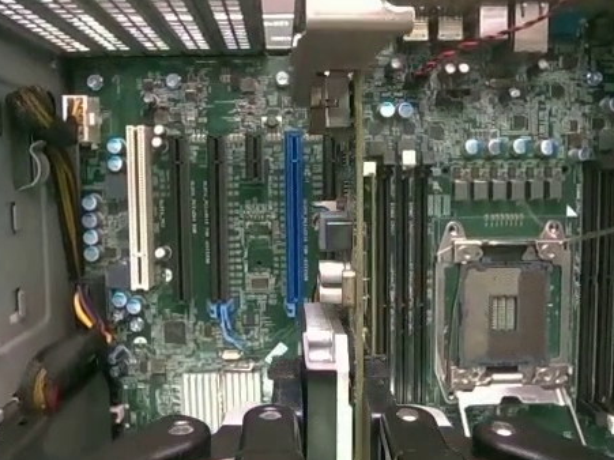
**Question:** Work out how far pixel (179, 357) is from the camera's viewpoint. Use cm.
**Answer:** About 29.5 cm

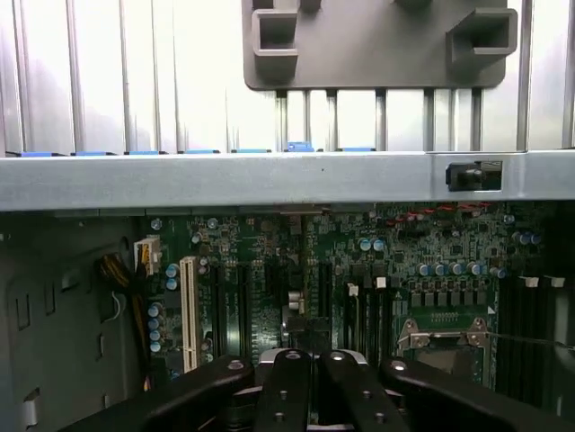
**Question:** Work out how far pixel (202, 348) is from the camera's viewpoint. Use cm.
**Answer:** About 26.6 cm

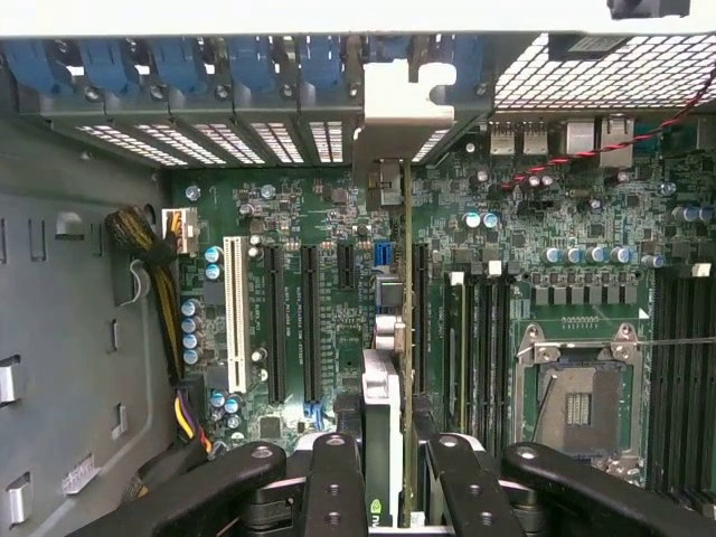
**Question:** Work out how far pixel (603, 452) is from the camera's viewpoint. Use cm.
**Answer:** About 25.9 cm

